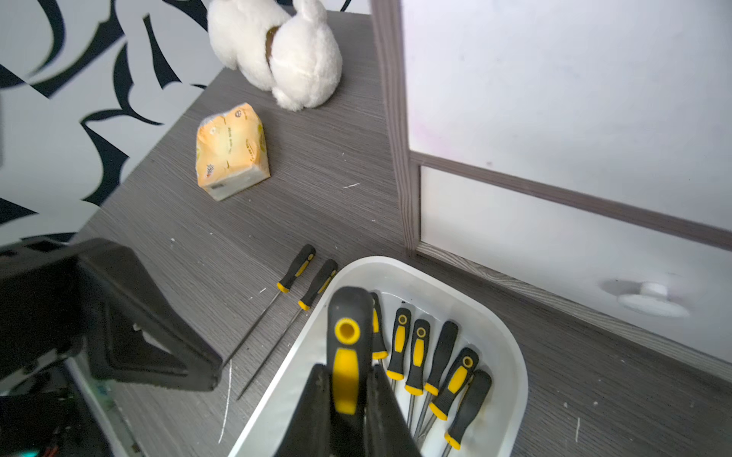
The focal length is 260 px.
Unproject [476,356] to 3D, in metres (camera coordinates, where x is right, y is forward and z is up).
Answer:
(0.110, 0.226, -0.104)

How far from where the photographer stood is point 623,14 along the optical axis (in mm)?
62

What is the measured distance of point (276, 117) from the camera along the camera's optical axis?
445mm

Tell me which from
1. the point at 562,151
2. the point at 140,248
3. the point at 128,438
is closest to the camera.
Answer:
the point at 562,151

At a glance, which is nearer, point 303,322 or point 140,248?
point 303,322

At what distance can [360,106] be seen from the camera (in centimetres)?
40.7

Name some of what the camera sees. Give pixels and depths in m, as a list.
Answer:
- desk (197,246): 0.385 m
- yellow tissue pack (231,152): 0.379 m
- storage box (416,272): 0.220 m

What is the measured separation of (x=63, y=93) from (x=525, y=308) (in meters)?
0.733

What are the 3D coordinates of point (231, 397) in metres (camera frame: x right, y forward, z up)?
(-0.134, 0.285, -0.173)

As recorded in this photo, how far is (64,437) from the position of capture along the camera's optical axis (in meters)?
0.303

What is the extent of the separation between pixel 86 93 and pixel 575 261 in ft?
2.352

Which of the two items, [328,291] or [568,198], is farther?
[328,291]

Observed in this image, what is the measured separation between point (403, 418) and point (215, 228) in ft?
1.286

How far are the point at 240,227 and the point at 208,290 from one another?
89 millimetres

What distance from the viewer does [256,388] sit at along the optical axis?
0.282 meters

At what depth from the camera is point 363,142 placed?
37.8cm

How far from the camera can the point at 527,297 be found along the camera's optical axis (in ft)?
0.762

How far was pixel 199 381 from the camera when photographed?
0.122 m
